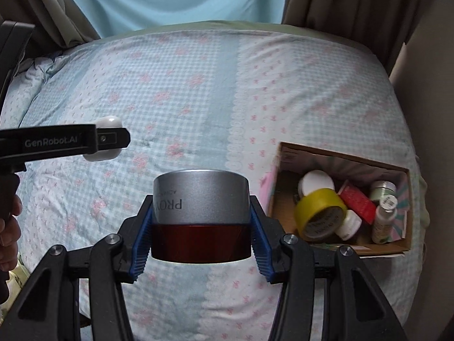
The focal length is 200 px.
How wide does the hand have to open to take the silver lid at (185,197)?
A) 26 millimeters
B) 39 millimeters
A
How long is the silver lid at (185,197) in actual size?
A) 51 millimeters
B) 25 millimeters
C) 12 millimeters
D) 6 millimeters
A
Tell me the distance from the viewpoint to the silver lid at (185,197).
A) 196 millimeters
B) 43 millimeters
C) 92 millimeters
C
